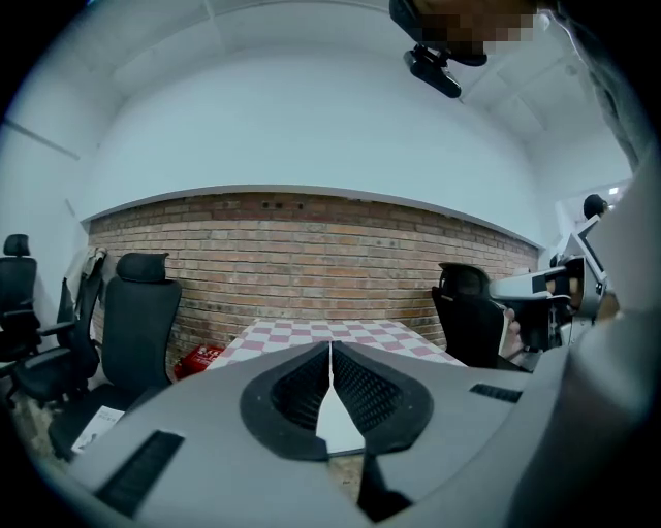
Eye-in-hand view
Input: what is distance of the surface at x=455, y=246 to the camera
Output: 92 cm.
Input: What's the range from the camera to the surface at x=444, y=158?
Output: 76 cm.
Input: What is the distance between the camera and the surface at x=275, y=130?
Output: 66 cm.
